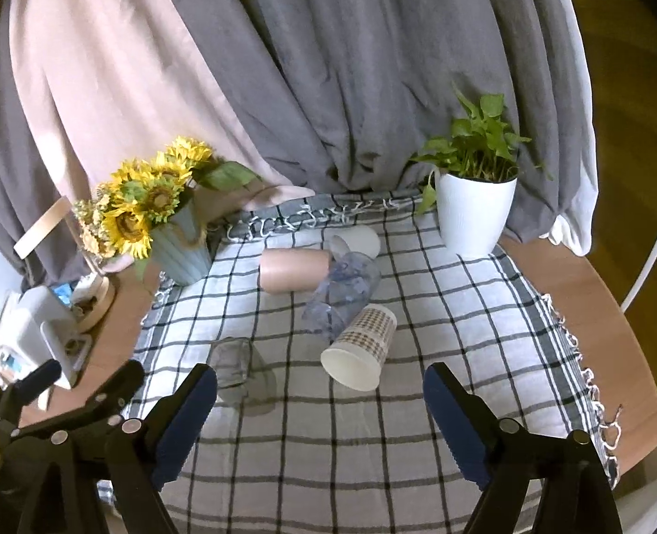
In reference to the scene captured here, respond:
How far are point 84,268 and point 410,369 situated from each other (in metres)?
0.938

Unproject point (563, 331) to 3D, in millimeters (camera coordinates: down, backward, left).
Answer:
(86, -309, -349)

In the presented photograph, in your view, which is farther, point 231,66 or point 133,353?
point 133,353

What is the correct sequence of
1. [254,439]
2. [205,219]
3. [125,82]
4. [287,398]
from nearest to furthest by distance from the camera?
[254,439] < [287,398] < [125,82] < [205,219]

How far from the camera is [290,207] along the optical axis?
24.23 inches

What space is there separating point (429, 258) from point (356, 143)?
0.845 feet

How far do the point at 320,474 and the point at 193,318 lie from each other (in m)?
0.341

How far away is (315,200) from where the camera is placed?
2.000 ft

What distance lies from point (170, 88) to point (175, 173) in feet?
0.599

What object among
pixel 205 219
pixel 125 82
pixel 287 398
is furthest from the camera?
pixel 205 219

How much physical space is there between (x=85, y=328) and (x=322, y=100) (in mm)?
715

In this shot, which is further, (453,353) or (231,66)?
(231,66)

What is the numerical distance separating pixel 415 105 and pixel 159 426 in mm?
603

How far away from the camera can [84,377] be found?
398mm

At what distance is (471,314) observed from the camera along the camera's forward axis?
1.229 ft

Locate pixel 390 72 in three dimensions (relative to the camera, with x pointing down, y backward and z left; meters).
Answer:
(-0.319, -0.382, -0.102)

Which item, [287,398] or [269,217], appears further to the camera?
[269,217]

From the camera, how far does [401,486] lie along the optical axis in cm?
22.8

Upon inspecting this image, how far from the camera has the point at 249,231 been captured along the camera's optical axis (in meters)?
0.611

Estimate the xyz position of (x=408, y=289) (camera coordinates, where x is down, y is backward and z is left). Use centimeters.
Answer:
(3.4, -43.4, -12.5)

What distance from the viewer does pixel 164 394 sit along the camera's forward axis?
35.3 centimetres

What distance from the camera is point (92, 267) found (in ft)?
1.964

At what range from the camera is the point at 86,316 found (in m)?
0.488
